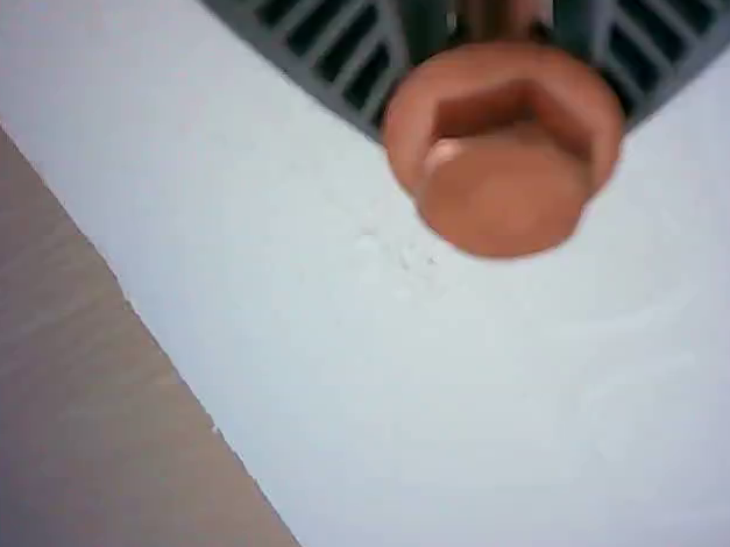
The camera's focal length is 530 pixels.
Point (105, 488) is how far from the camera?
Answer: 20.4 centimetres
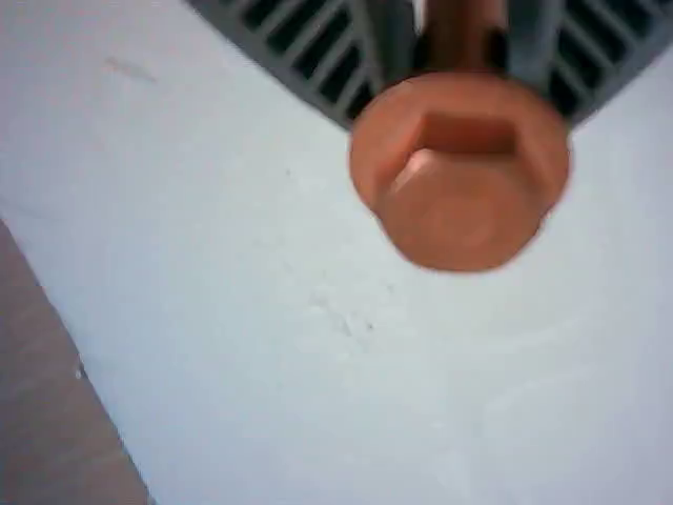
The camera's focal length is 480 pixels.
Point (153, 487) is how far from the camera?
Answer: 25.5 centimetres
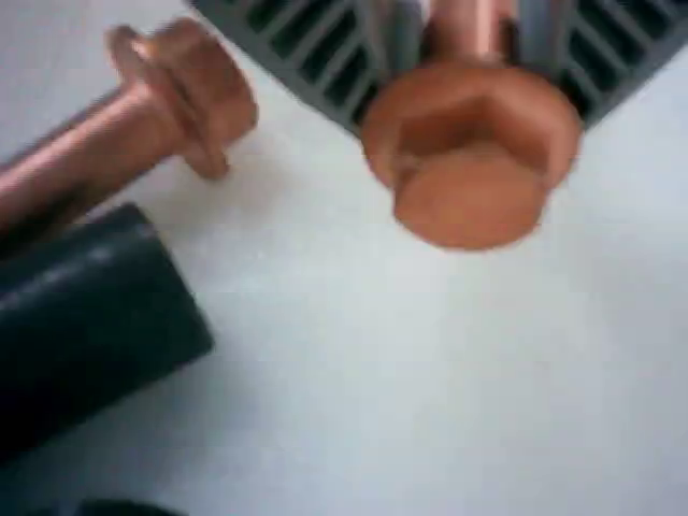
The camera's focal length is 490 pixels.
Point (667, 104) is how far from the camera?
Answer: 11.0 centimetres
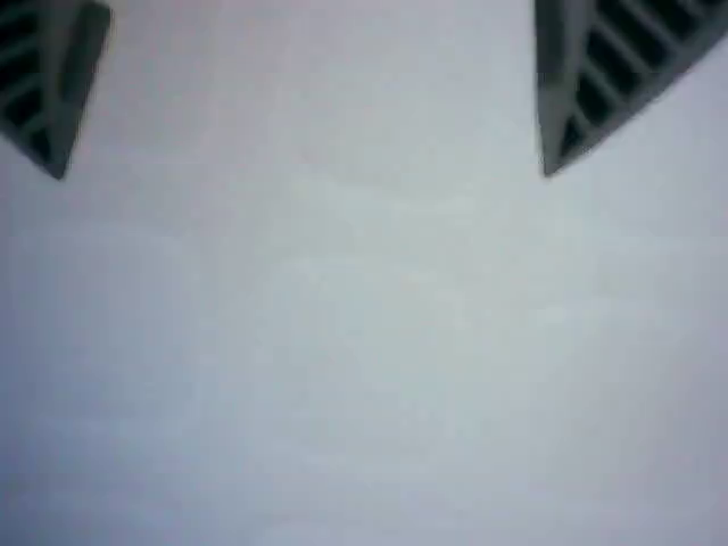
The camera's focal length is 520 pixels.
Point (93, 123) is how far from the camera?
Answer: 26.4 centimetres
